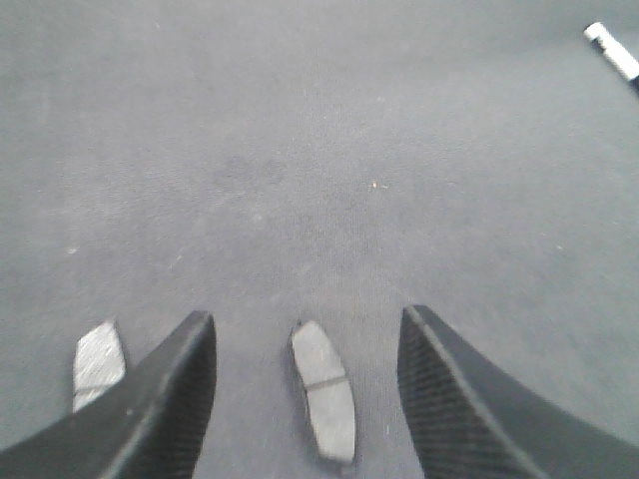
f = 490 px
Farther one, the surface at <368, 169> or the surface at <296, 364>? The surface at <368, 169>.
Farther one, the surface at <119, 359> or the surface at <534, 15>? The surface at <534, 15>.
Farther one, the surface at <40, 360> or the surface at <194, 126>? The surface at <194, 126>.
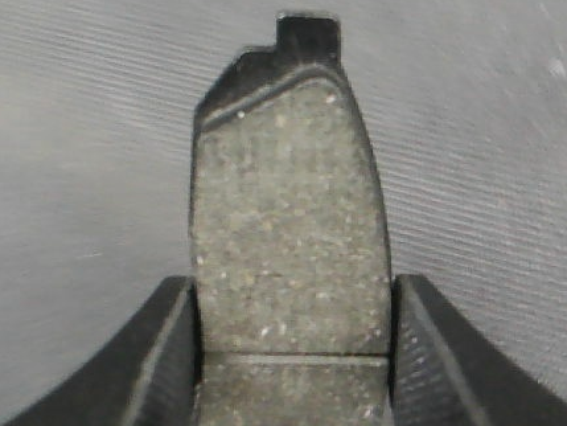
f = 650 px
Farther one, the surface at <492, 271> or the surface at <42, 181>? The surface at <42, 181>.
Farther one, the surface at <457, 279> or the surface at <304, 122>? The surface at <457, 279>.
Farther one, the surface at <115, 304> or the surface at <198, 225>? The surface at <115, 304>.
